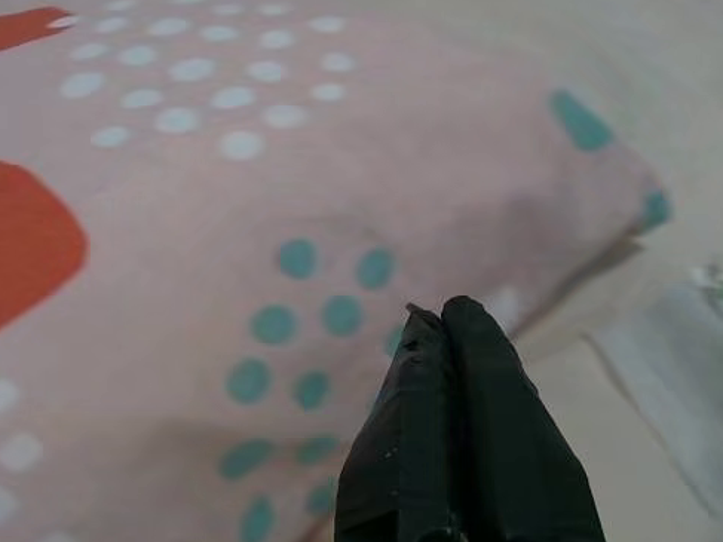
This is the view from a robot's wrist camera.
Pick the farther one: point (79,355) or point (426,132).
A. point (79,355)
B. point (426,132)
B
Is point (149,434) out past 34 centimeters from the camera?
A. Yes
B. No
B
the depth at point (77,327)?
A. 71.3 centimeters
B. 15.6 centimeters
C. 33.3 centimeters
B
More than 20 centimeters between the camera and point (120,507)?
A. Yes
B. No
B
Point (667,312) is how far from the camera?
A. 14.4 centimeters
B. 30.2 centimeters
B
How far does the camera sit from point (132,453)?
A. 7.5 centimeters
B. 15.3 centimeters
C. 31.5 centimeters
D. 3.6 centimeters
B
